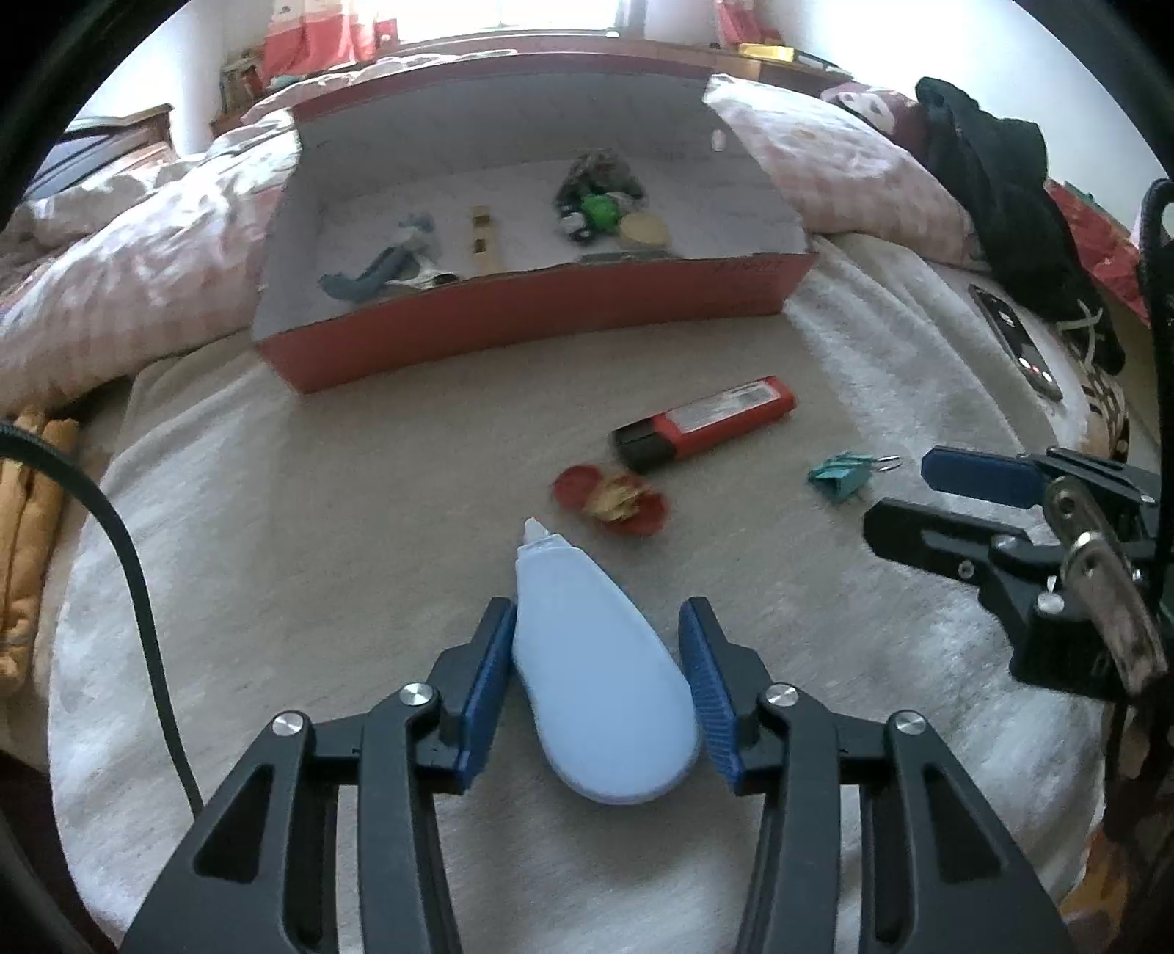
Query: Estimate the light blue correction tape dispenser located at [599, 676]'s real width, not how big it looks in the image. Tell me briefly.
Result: I'd put it at 3.5 centimetres.
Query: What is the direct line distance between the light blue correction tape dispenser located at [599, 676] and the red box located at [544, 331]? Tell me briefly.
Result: approx 15.8 centimetres
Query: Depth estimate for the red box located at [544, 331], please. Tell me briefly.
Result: The camera is 20.1 centimetres from the red box located at [544, 331].
